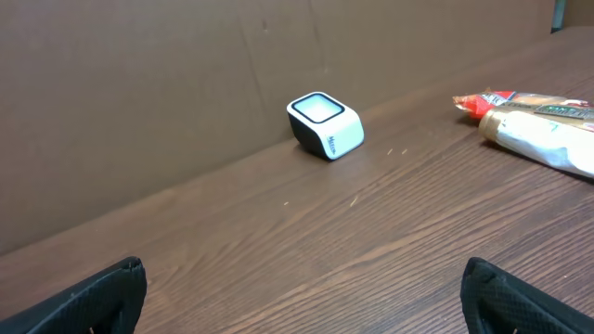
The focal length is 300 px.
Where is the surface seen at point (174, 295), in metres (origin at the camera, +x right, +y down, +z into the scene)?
(-0.143, 0.147, 0.345)

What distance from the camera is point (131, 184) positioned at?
59.0 centimetres

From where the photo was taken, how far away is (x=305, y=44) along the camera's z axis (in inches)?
23.70

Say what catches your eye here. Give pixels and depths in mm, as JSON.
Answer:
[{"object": "brown wall", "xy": [140, 93], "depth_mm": 537}]

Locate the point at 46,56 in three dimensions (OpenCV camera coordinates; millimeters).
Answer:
(-401, -178, 474)

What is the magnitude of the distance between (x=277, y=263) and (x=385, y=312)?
13.3 centimetres

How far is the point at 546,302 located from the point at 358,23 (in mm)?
651

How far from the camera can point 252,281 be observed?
1.094ft

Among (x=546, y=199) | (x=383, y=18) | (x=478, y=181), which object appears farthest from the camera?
(x=383, y=18)

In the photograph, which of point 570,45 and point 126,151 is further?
point 570,45

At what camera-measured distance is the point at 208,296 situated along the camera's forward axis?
332 mm

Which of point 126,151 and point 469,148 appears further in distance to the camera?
point 126,151

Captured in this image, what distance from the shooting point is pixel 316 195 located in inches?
17.52

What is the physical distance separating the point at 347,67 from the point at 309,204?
0.358 m

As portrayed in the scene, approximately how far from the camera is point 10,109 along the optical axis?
0.485m

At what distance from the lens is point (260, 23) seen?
1.838ft

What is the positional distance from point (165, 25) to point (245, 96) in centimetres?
18.1

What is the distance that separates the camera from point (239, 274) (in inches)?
13.72
